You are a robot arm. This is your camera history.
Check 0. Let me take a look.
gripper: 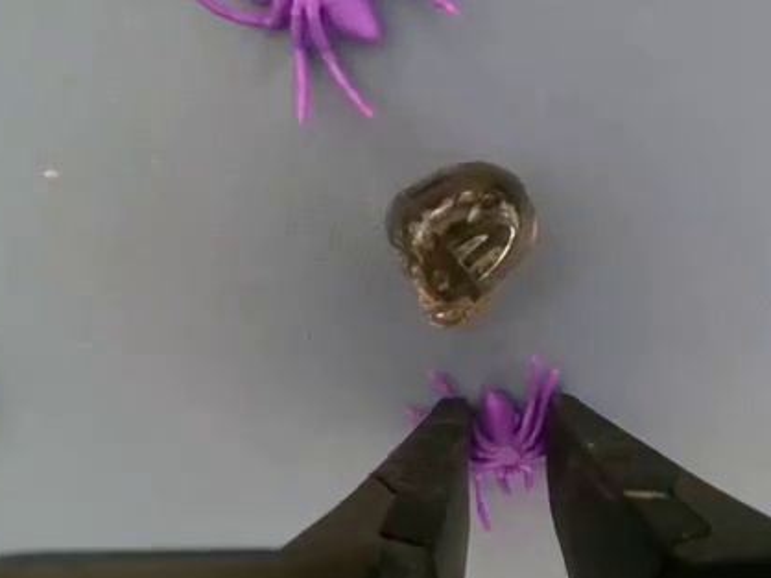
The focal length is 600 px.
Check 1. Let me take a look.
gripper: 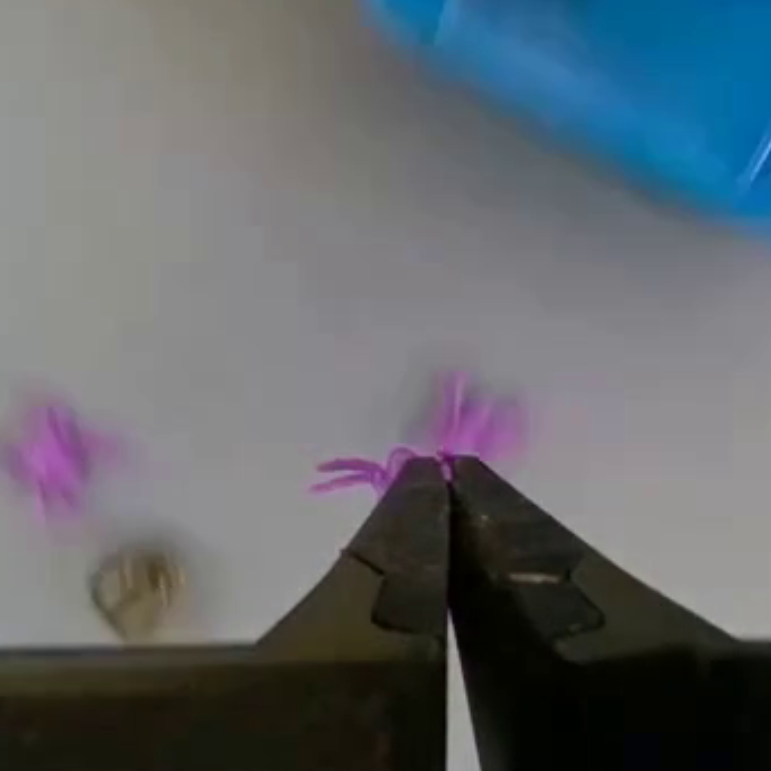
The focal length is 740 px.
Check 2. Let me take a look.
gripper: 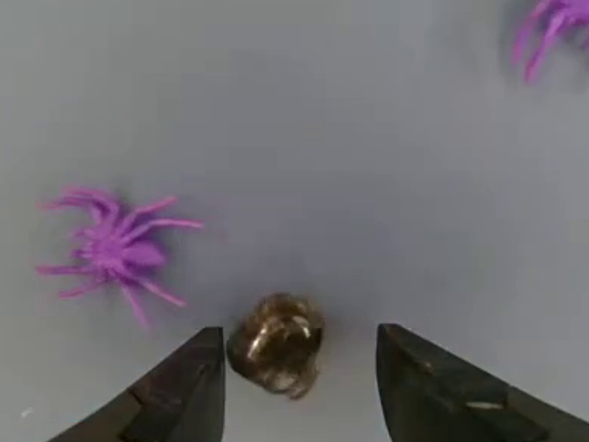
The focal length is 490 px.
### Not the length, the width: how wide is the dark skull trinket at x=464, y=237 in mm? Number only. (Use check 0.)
20

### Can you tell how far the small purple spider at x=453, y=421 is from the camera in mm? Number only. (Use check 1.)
181

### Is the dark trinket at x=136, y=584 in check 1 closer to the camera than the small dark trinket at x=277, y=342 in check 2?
No

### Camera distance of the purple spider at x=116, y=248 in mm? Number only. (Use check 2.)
102

